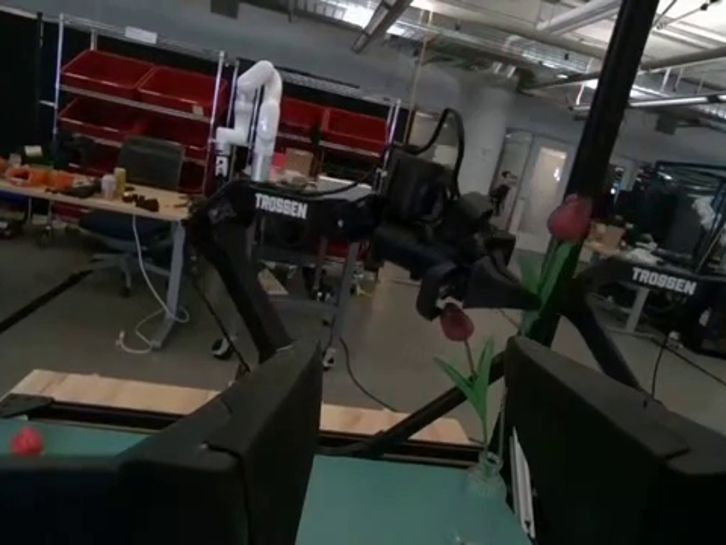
Fingertips to the maroon tulip near 454,320: how far? In millimetres, please. Tell me briefly.
Answer: 430mm in a straight line.
